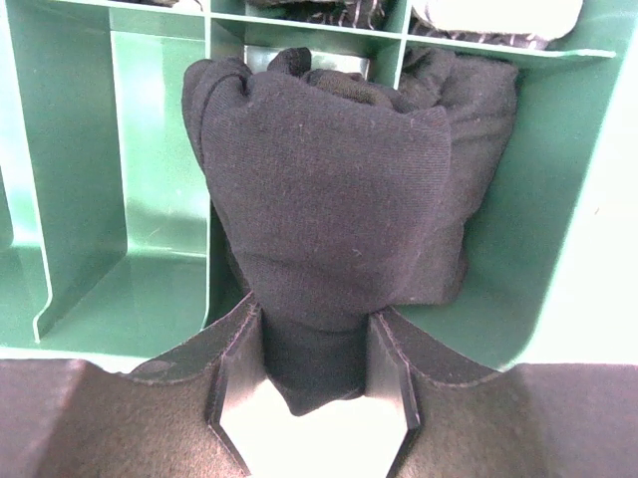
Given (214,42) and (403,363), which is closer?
(403,363)

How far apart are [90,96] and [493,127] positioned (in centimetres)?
16.5

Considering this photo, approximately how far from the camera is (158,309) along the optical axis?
6.94 inches

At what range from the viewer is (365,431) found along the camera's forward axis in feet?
0.88

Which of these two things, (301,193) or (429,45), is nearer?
(301,193)

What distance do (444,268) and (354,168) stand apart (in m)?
0.09

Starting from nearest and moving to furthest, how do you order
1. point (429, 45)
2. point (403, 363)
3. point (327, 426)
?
1. point (403, 363)
2. point (429, 45)
3. point (327, 426)

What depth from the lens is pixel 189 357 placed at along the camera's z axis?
3.12 inches

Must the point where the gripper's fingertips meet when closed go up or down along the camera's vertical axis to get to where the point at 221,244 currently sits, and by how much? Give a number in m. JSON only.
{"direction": "up", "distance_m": 0.019}

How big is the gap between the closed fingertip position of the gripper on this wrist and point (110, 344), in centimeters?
8.4

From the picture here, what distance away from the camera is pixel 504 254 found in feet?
0.54

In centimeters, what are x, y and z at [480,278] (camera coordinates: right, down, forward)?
(7.4, 1.6, 17.9)

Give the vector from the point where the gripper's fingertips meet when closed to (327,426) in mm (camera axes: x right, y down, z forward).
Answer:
(7, 105, 115)

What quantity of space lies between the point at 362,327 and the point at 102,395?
83mm

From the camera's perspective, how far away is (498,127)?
0.15 m

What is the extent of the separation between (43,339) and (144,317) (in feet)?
0.12

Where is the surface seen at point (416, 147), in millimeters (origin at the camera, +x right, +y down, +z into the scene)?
(22, -22, 89)

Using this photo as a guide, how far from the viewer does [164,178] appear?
0.657ft

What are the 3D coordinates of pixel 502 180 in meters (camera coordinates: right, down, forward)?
(0.079, -0.027, 0.167)

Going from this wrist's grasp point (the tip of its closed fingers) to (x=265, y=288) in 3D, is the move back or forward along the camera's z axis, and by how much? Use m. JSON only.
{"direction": "back", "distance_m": 0.042}

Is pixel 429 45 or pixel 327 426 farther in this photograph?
pixel 327 426

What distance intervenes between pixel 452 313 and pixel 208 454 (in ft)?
0.44

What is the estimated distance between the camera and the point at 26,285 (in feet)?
0.59

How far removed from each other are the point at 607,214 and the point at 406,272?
0.17 m

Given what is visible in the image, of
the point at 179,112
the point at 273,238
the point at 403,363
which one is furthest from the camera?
the point at 179,112

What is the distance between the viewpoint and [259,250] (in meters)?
0.10

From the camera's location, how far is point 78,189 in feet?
0.53
